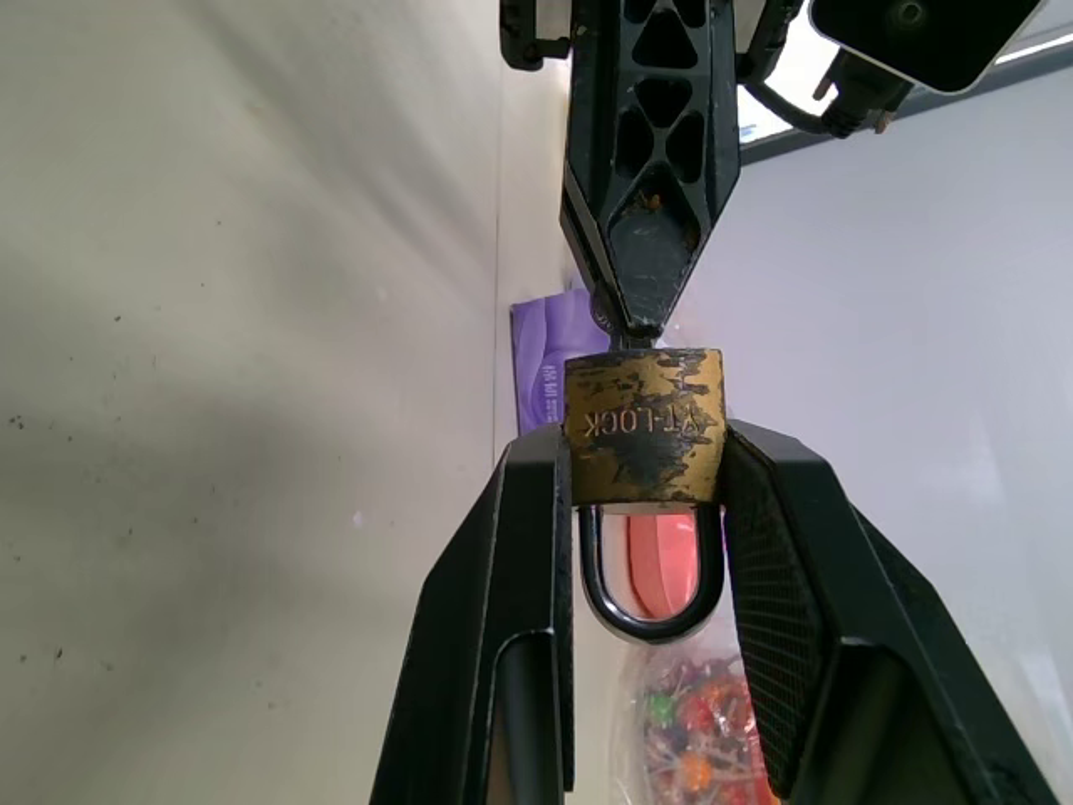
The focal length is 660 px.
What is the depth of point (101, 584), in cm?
11.9
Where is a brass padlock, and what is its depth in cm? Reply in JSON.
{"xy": [646, 428], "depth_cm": 9.5}
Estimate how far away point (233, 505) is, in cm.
15.0
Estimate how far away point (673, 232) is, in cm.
10.5
